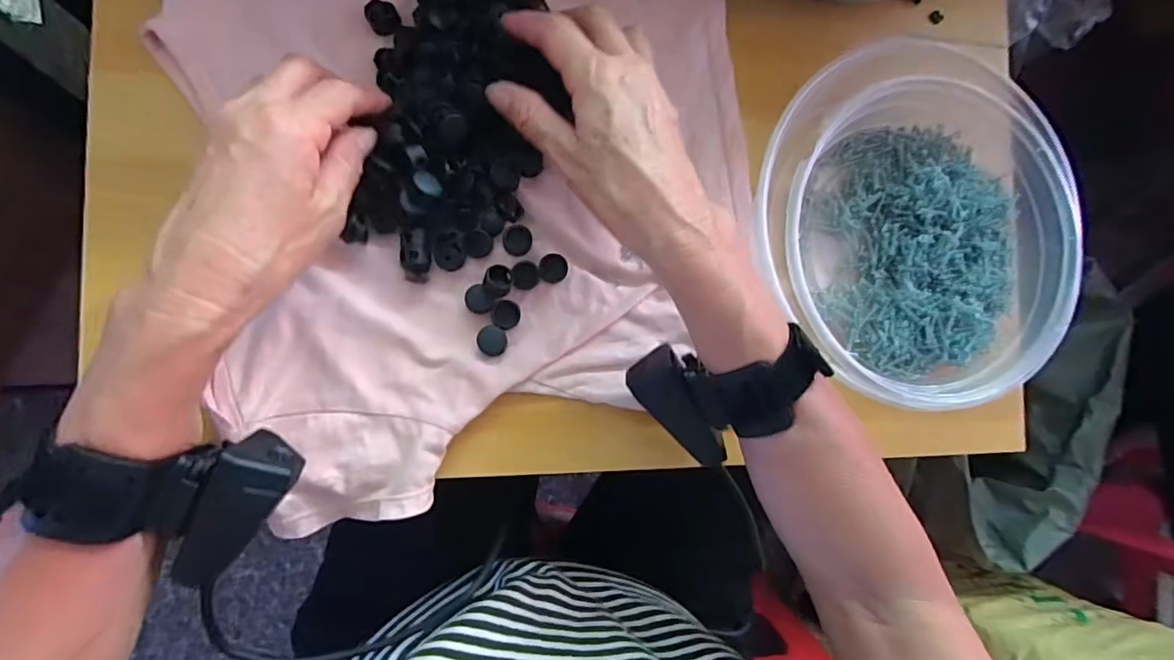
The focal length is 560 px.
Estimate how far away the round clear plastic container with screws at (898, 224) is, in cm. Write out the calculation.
Opposite edges: (919, 39), (919, 409)
Real size ≈ 23.9 cm
Apparent size = 409 - 39 = 370 px
Distance from the camera = focal length · real size / apparent size = 560 · 23.9 / 370 = 36.2 cm
